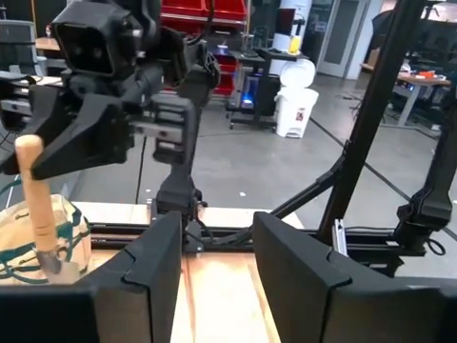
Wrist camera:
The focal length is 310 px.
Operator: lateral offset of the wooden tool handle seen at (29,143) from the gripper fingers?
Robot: Left: 11.5 centimetres
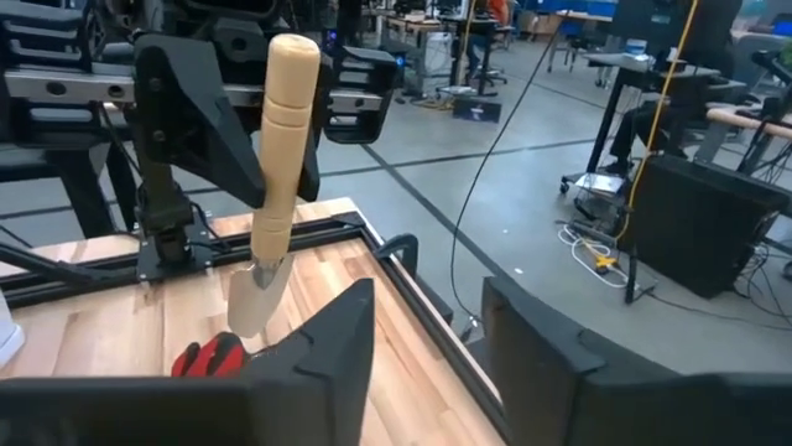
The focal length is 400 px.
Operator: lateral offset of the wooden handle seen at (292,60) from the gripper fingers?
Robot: Left: 4.3 centimetres
